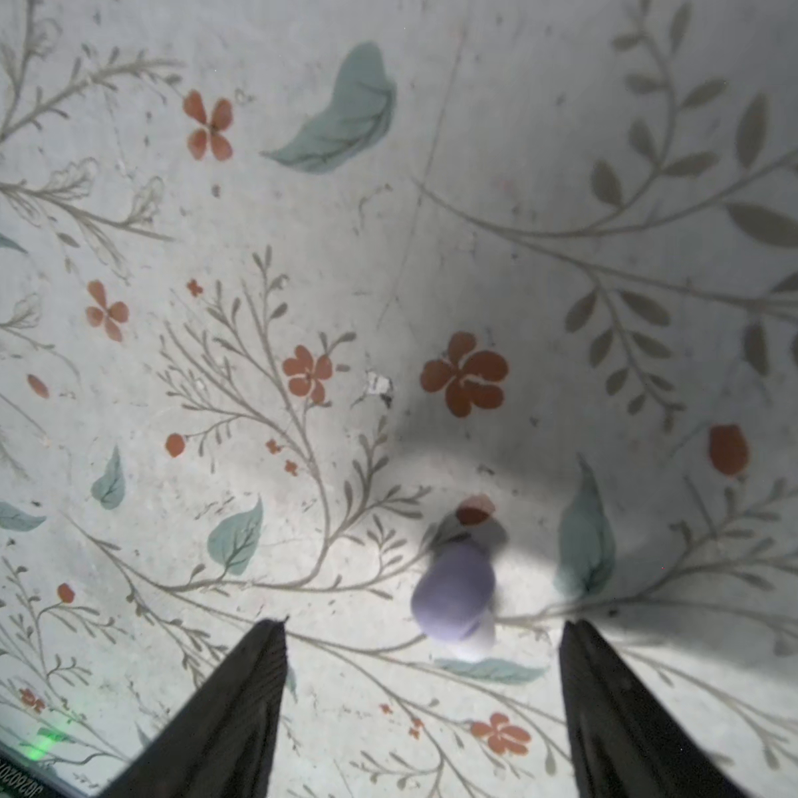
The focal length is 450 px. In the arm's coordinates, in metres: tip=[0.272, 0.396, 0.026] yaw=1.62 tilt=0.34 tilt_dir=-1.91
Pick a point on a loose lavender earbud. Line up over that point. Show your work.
Loose lavender earbud: at (452, 597)
Where the gripper would land: (439, 623)
Gap right in the picture ≈ 0.003 m
Gap up in the picture ≈ 0.006 m
Picture right, in the arm's axes = (cos(yaw), sin(yaw)) = (cos(1.62), sin(1.62)) = (-0.049, 0.999)
Picture up, in the arm's axes = (-sin(yaw), cos(yaw)) = (-0.999, -0.049)
Move = gap right × picture right + gap up × picture up = 0.003 × (-0.049, 0.999) + 0.006 × (-0.999, -0.049) = (-0.006, 0.003) m
Target = tip + move = (0.272, 0.396) + (-0.006, 0.003) = (0.266, 0.399) m
Length of the move = √((-0.006)² + 0.003²) = 0.007 m
Already lined up (within 0.02 m)? 0.007 < 0.02, so yes
